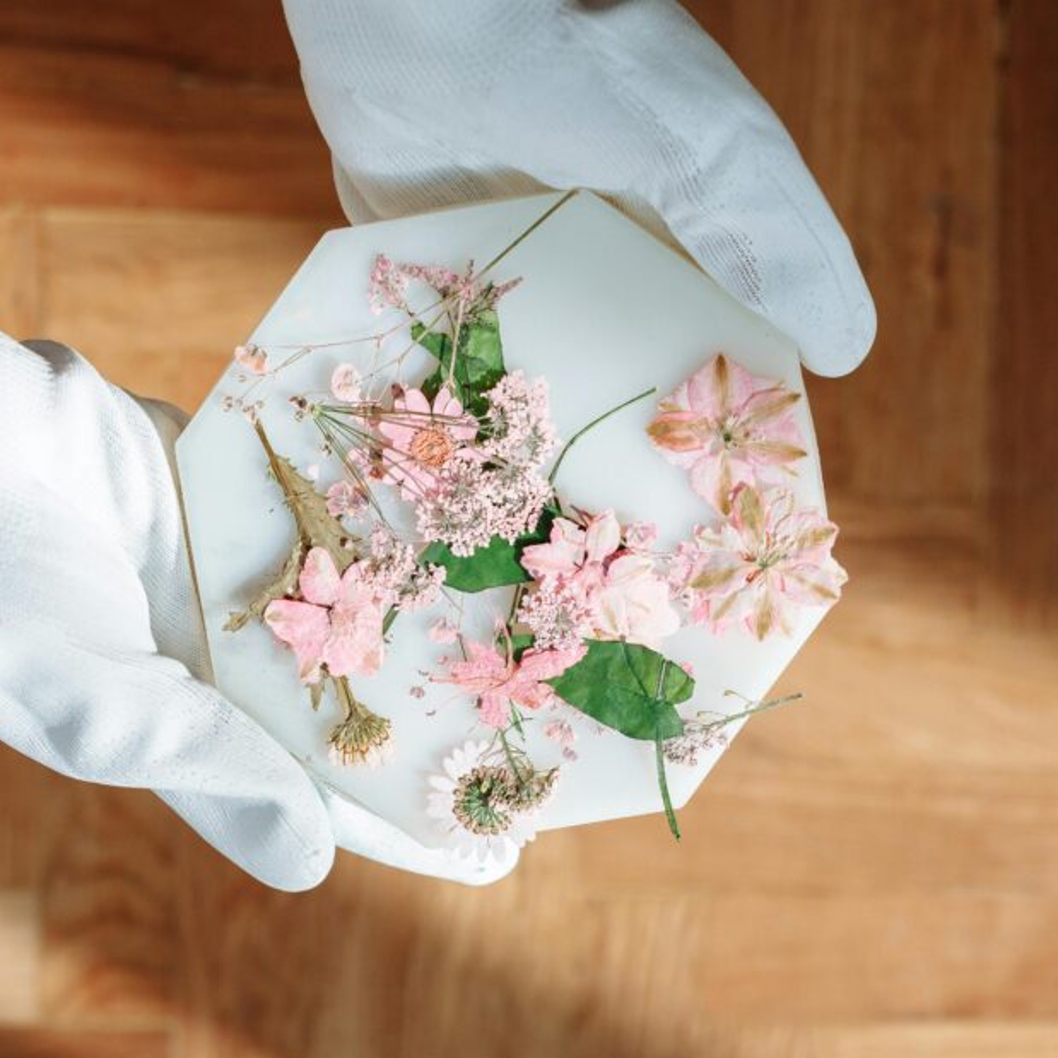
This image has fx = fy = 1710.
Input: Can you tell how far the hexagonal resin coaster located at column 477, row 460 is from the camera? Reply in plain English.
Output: The camera is 0.359 m from the hexagonal resin coaster located at column 477, row 460.
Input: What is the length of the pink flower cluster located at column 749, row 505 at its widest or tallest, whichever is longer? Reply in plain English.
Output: 0.060 m end to end.
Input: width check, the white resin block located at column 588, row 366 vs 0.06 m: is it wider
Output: yes
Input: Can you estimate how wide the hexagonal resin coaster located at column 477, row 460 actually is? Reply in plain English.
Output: It's about 0.136 m across.
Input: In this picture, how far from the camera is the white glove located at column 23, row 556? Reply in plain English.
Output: Approximately 0.335 m.
